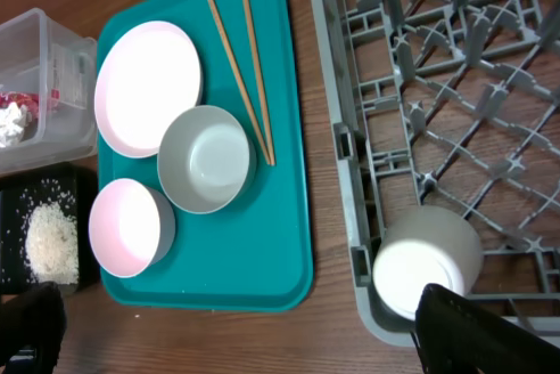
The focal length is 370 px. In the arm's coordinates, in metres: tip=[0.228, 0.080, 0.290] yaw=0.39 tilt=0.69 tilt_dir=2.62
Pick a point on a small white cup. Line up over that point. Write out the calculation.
Small white cup: at (430, 252)
Spot straight below the gripper: (363, 238)
Offset right in the picture ≈ 0.046 m
Offset up in the picture ≈ -0.005 m
Picture right, in the arm's axes = (cos(yaw), sin(yaw)) = (cos(0.39), sin(0.39)) = (0.925, 0.380)
Picture up, in the arm's axes = (-sin(yaw), cos(yaw)) = (-0.380, 0.925)
Move = offset right × picture right + offset up × picture up = 0.046 × (0.925, 0.380) + (-0.005) × (-0.380, 0.925) = (0.044, 0.013) m
Goal = tip + move = (0.228, 0.080) + (0.044, 0.013) = (0.272, 0.093) m
Length of the move = √(0.044² + 0.013²) = 0.046 m
Lined up before moving (within 0.02 m)? 0.046 ≥ 0.02, so no
